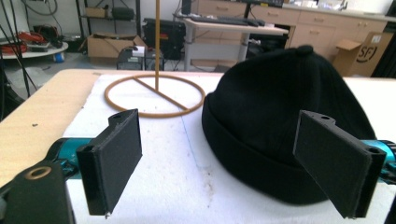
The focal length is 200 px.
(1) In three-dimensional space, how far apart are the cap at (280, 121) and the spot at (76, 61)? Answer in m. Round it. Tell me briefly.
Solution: The cap at (280, 121) and the spot at (76, 61) are 2.78 m apart.
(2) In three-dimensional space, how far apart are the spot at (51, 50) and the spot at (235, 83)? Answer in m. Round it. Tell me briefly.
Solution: The spot at (51, 50) and the spot at (235, 83) are 2.68 m apart.
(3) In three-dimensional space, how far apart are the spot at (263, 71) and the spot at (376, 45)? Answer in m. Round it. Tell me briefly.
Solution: The spot at (263, 71) and the spot at (376, 45) are 3.05 m apart.
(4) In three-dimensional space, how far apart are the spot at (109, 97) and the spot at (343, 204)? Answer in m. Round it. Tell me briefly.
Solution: The spot at (109, 97) and the spot at (343, 204) are 0.31 m apart.
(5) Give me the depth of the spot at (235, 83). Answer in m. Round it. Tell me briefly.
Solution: Looking through the camera, the spot at (235, 83) is about 0.24 m away.
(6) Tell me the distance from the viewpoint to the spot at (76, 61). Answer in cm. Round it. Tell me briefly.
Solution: The camera is separated from the spot at (76, 61) by 242 cm.
